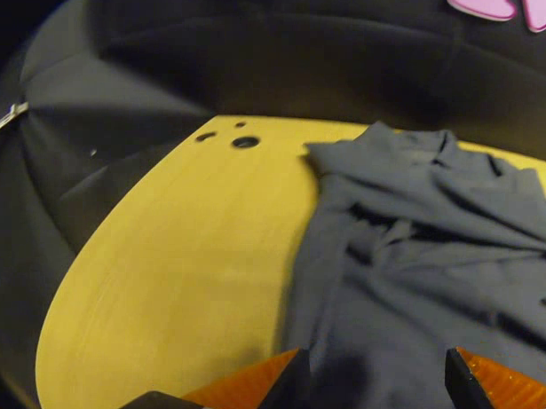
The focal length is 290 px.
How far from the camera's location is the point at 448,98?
0.427m

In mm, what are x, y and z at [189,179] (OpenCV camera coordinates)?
(-136, -45, 442)

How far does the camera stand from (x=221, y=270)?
11.42 inches

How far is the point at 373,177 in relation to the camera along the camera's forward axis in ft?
0.997

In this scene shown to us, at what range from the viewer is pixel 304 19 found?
1.263 feet

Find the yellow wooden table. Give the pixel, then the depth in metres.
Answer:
[168, 277], 0.290 metres

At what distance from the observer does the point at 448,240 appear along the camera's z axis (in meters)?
0.256

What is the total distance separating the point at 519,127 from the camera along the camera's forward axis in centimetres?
40.8

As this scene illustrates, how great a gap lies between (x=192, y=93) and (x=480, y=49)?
0.577 meters

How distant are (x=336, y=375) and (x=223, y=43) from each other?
0.584m

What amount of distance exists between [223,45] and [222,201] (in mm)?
344

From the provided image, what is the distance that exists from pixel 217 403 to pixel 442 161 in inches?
19.16

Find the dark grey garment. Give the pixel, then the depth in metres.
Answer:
(424, 293), 0.218 metres

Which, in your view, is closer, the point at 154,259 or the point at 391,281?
the point at 391,281

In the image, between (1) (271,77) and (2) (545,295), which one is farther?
(1) (271,77)

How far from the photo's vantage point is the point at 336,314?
0.222 meters

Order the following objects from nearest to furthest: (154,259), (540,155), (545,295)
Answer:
1. (545,295)
2. (154,259)
3. (540,155)

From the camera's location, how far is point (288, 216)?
34.6cm

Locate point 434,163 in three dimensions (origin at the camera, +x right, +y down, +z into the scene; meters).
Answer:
(0.267, -0.085, 0.420)
